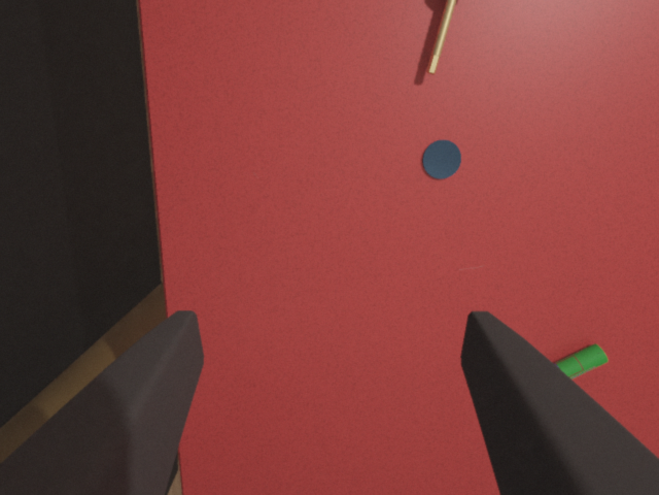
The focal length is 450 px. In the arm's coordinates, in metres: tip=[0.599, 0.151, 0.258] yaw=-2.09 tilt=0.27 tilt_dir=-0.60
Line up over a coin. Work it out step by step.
Coin: at (442, 159)
Where the gripper would land: (325, 213)
Gap right in the picture ≈ 0.075 m
Gap up in the picture ≈ 0.035 m
Picture right, in the arm's axes = (cos(yaw), sin(yaw)) = (cos(-2.09), sin(-2.09)) = (-0.496, -0.868)
Picture up, in the arm's axes = (-sin(yaw), cos(yaw)) = (0.868, -0.496)
Move = gap right × picture right + gap up × picture up = 0.075 × (-0.496, -0.868) + 0.035 × (0.868, -0.496) = (-0.007, -0.082) m
New position = tip + move = (0.599, 0.151) + (-0.007, -0.082) = (0.592, 0.069) m
Length of the move = √((-0.007)² + (-0.082)²) = 0.082 m
Lined up already (within 0.02 m)? 0.082 ≥ 0.02, so no
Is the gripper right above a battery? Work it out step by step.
Battery: at (583, 361)
Where the gripper would land: (325, 213)
Gap right in the picture ≈ 0.178 m
Gap up in the picture ≈ -0.102 m
Picture right, in the arm's axes = (cos(yaw), sin(yaw)) = (cos(-2.09), sin(-2.09)) = (-0.496, -0.868)
Picture up, in the arm's axes = (-sin(yaw), cos(yaw)) = (0.868, -0.496)
Move = gap right × picture right + gap up × picture up = 0.178 × (-0.496, -0.868) + (-0.102) × (0.868, -0.496) = (-0.177, -0.104) m
New position = tip + move = (0.599, 0.151) + (-0.177, -0.104) = (0.422, 0.047) m
Length of the move = √((-0.177)² + (-0.104)²) = 0.205 m
Lined up (within 0.02 m)? 0.205 ≥ 0.02, so no
